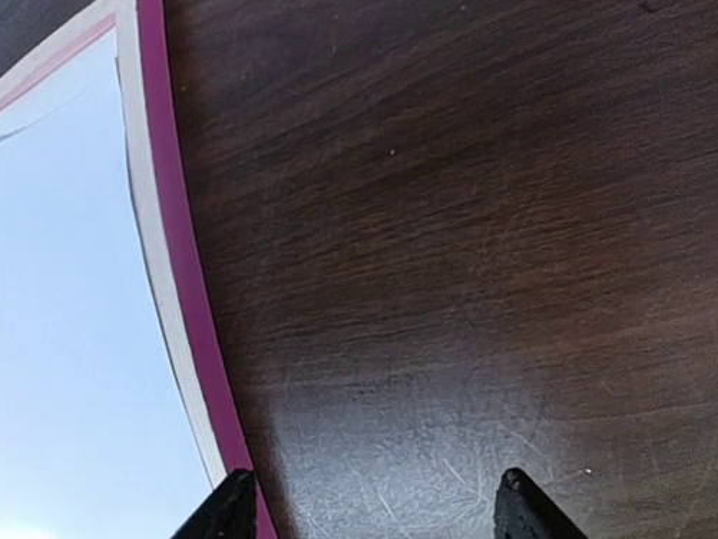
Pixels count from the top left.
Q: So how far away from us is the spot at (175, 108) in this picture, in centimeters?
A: 20.1
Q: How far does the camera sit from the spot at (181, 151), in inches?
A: 8.0
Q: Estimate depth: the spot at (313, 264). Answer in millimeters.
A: 186
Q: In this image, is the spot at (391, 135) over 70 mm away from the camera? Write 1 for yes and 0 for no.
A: 1
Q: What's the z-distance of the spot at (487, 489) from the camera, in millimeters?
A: 173
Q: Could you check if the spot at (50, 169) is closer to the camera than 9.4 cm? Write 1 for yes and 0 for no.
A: 0
